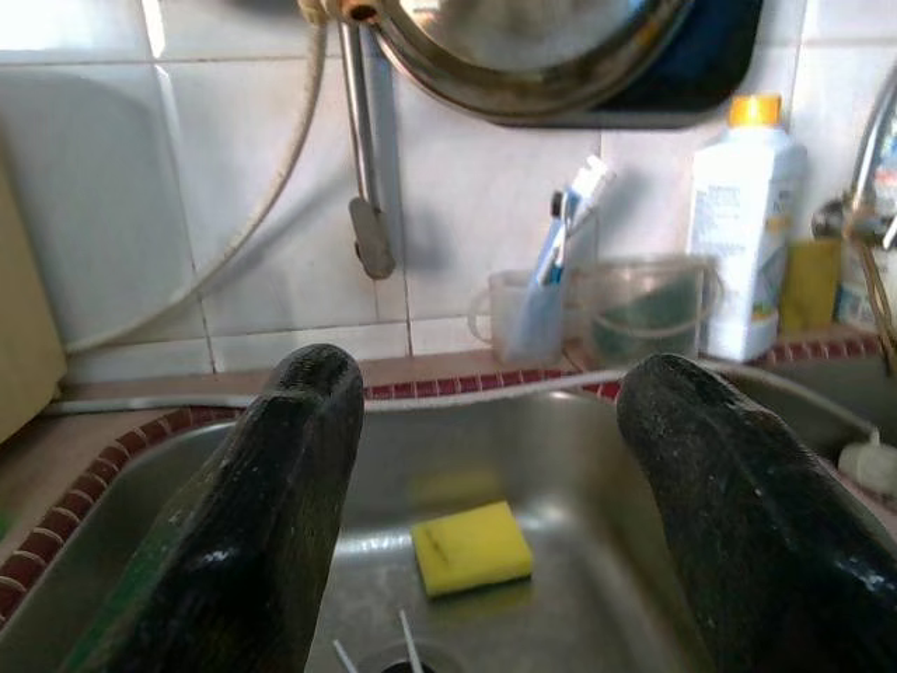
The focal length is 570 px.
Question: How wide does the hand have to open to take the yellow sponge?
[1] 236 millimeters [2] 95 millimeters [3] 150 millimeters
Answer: [2] 95 millimeters

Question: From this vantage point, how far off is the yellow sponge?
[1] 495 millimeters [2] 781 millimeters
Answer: [1] 495 millimeters

